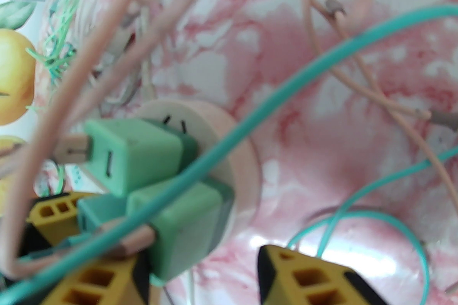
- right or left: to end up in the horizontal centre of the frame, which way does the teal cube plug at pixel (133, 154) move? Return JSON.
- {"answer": "right"}
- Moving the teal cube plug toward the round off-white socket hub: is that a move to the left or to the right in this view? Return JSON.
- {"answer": "right"}
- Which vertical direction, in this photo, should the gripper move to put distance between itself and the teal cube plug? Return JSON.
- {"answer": "down"}
